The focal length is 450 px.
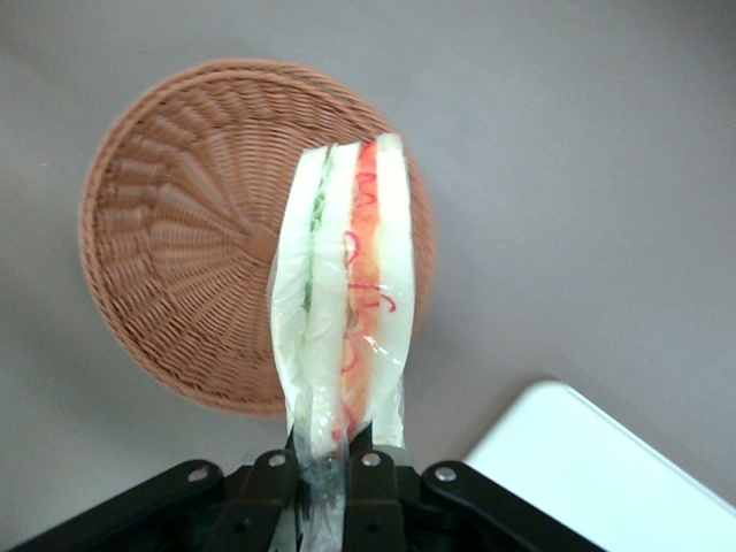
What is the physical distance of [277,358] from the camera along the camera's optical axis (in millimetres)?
134

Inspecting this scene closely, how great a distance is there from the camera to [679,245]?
1.327 feet

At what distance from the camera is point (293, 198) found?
154 mm

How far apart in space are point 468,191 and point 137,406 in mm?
390

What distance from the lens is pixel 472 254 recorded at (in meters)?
0.41

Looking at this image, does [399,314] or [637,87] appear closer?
[399,314]

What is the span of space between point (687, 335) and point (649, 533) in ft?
0.69

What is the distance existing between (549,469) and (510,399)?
0.284 ft

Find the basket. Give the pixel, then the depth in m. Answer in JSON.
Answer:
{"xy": [173, 242], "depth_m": 0.408}

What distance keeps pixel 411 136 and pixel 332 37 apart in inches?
4.21

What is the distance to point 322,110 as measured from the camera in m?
0.35

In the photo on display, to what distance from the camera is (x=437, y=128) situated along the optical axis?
0.39 meters

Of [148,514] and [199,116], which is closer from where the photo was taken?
[148,514]

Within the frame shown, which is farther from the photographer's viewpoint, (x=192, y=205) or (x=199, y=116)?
(x=192, y=205)

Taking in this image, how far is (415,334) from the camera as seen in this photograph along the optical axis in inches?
16.78

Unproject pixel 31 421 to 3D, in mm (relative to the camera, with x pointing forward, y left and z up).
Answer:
(458, 351, -144)

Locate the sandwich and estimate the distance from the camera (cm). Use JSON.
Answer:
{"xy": [345, 299], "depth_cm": 13.4}

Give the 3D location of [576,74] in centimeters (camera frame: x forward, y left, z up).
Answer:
(38.0, -17.6, 17.8)

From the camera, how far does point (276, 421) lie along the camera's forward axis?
450mm
